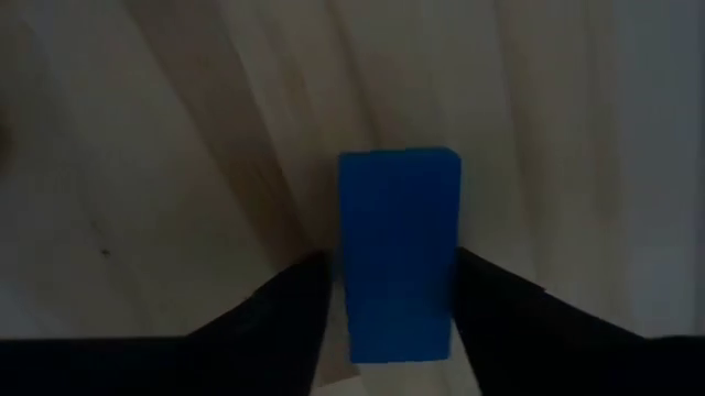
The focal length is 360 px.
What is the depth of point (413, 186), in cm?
8.2
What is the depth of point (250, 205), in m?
0.087
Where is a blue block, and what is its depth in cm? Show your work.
Location: (398, 185)
Opposite edges: (343, 255), (454, 255)
Span in the image = 454 - 343 = 111 px
Physical span: about 2.7 cm
Depth = focal length * physical span / span in the image = 360 * 2.7 / 111 = 8.8 cm
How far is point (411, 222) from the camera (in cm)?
8.4
